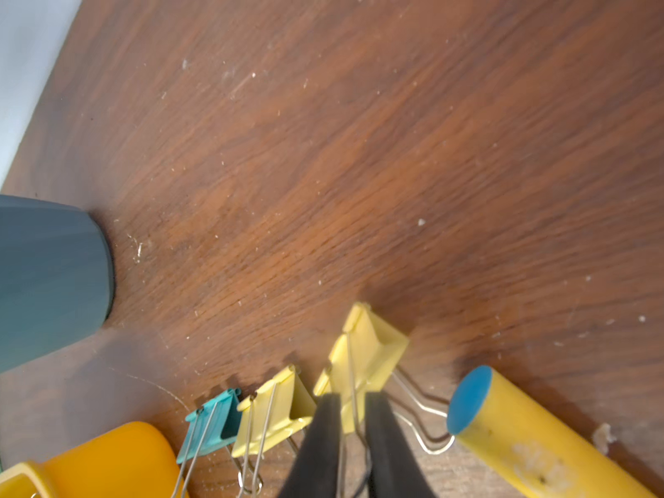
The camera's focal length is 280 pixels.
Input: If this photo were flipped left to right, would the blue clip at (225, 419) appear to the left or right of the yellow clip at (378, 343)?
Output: right
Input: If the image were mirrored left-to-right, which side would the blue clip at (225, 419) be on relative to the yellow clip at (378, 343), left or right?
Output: right
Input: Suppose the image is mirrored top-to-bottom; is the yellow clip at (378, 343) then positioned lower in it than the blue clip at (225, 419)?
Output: yes
